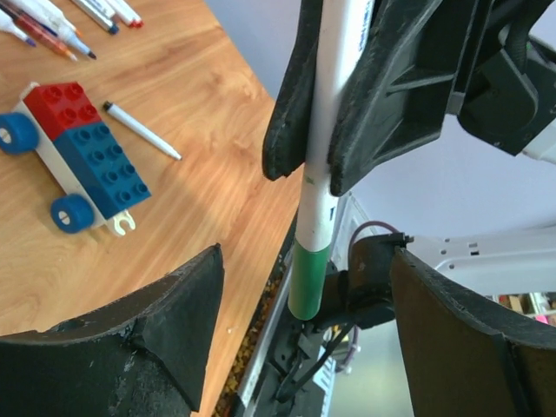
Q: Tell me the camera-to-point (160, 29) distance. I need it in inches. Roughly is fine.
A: around 18 inches
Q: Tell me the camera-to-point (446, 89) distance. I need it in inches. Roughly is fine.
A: around 6 inches
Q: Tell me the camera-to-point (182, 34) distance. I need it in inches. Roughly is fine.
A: around 19 inches
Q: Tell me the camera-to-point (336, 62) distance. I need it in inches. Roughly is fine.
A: around 4 inches
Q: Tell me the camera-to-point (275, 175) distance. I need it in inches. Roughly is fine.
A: around 4 inches
